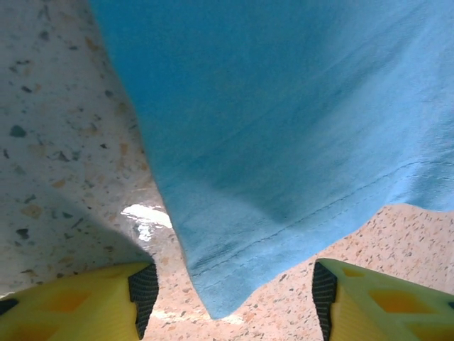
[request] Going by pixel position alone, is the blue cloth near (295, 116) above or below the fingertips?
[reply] The blue cloth near (295, 116) appears above the fingertips in the photo.
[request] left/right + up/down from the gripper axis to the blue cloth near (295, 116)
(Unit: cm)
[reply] Move the gripper 1.9 cm to the right and 4.9 cm up.
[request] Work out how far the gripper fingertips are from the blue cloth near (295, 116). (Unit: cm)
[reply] Close to 5.5 cm.
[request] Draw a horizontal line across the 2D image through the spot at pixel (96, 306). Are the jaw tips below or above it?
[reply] The jaw tips appear above the spot at pixel (96, 306) in the 2D image.
